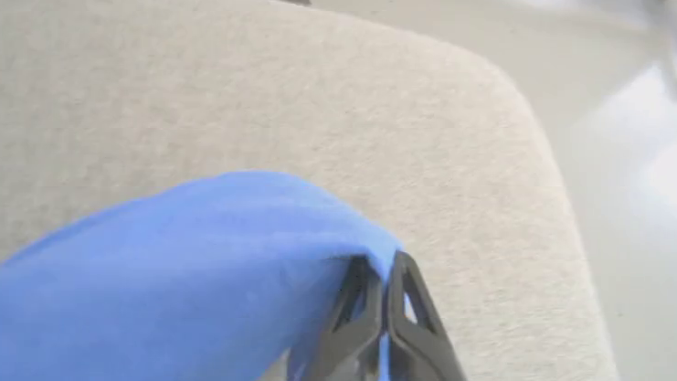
Which has the lower depth value, pixel (71, 121) or pixel (564, 57)?
1: pixel (71, 121) 2: pixel (564, 57)
1
Which has the lower depth value, pixel (10, 354) or pixel (537, 31)?
1: pixel (10, 354) 2: pixel (537, 31)
1
Which has the lower depth value, pixel (511, 65) or pixel (201, 144)?
1: pixel (511, 65) 2: pixel (201, 144)
2
From the camera, how far is pixel (26, 99)?
1: 5.2 inches 2: 3.1 inches 3: 8.7 inches
3
